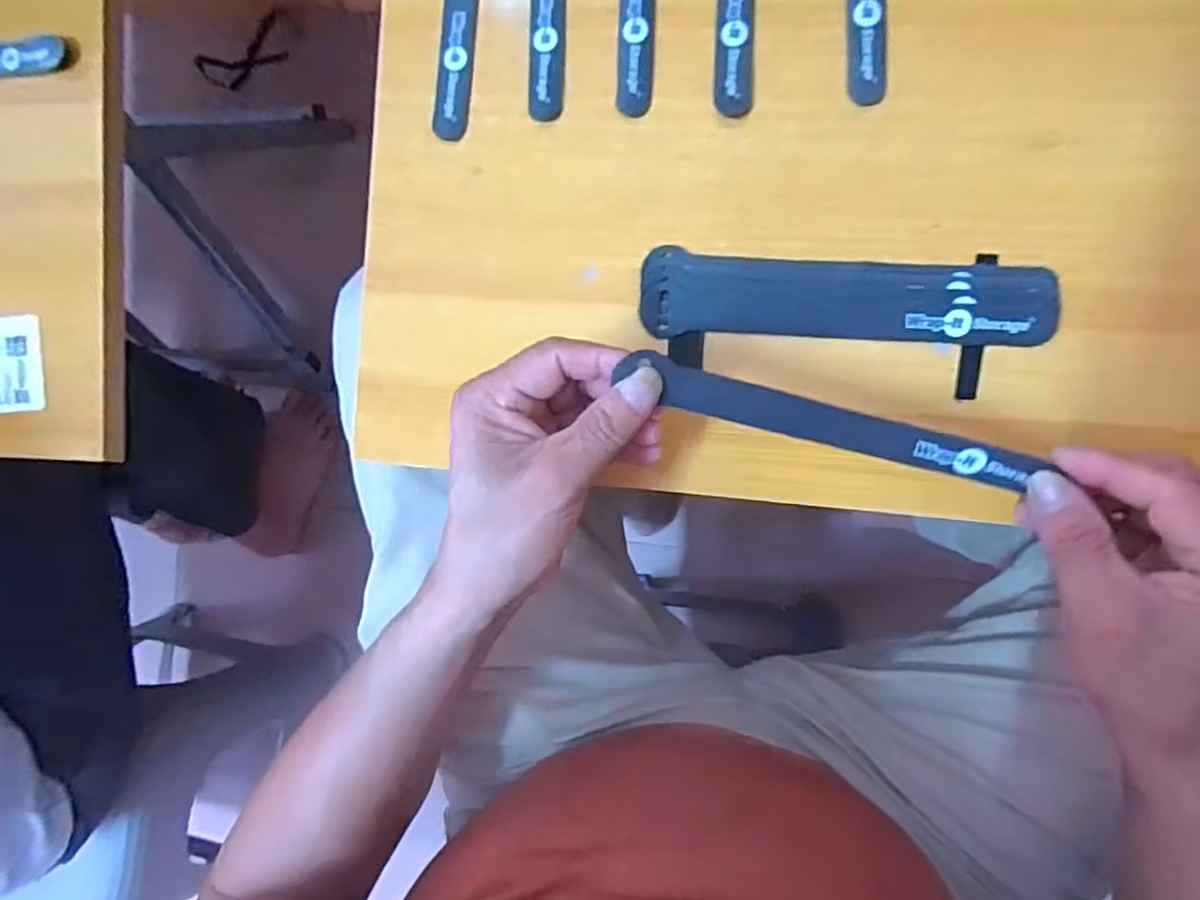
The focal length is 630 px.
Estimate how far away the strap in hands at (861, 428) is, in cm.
27.7
